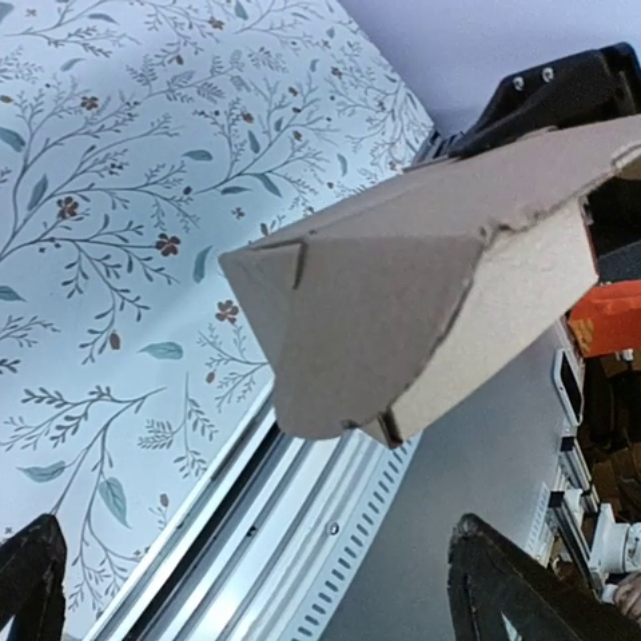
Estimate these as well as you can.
Input: What side-to-side motion aligns the claw with the box at (386,303)?
Output: right by 0.8 inches
Input: I'd like the distance from the camera to the box at (386,303).
Output: 2.7 inches
Input: I'm the arm. In my wrist camera, how far is the box at (386,303) above or below where I'm pointing?
Output: up by 2.3 inches
